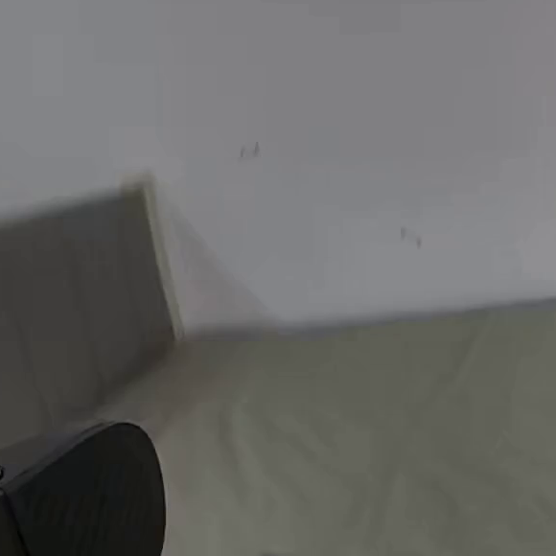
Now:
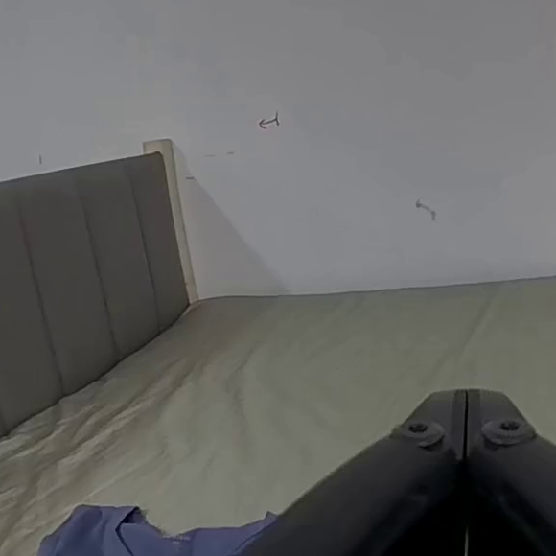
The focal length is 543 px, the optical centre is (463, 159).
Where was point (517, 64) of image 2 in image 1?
[499, 86]
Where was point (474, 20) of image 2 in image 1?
[455, 42]
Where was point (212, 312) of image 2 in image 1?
[198, 343]
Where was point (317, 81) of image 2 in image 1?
[297, 107]
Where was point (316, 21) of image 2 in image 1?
[295, 47]
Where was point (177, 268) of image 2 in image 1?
[161, 302]
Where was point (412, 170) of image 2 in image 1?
[396, 195]
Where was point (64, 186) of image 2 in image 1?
[44, 222]
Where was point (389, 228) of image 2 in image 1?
[375, 255]
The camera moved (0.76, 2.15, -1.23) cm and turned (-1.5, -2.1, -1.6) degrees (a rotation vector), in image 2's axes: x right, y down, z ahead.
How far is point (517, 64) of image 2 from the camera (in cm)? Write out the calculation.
In image 1: (499, 86)
Lens distortion: small
Without the rotation = (499, 86) rotated by (1.5, 2.1, 1.6) degrees = (521, 73)
Parallax in y = 73 − 64 = 9 px, too small to triangulate
Depth by eye ≈ 113.4 cm
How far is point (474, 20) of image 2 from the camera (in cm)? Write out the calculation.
In image 1: (455, 42)
Lens distortion: small
Without the rotation = (455, 42) rotated by (1.5, 2.1, 1.6) degrees = (478, 27)
Parallax in y = 27 − 20 = 7 px, too small to triangulate
Depth by eye ≈ 112.7 cm
